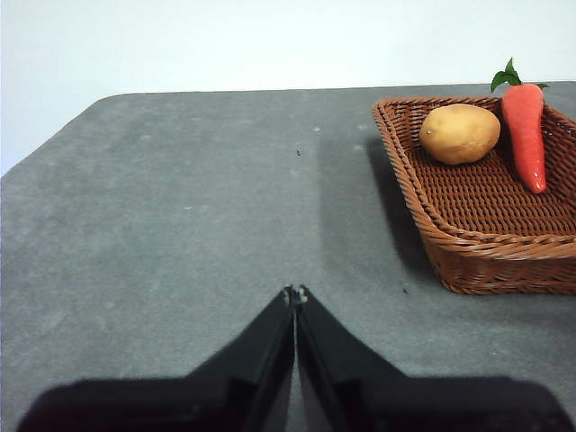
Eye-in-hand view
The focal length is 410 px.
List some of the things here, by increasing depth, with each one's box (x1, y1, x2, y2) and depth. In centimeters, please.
1. brown wicker basket: [374, 97, 576, 294], 33.8 cm
2. yellow potato: [419, 104, 500, 165], 40.5 cm
3. orange carrot: [490, 58, 547, 194], 43.1 cm

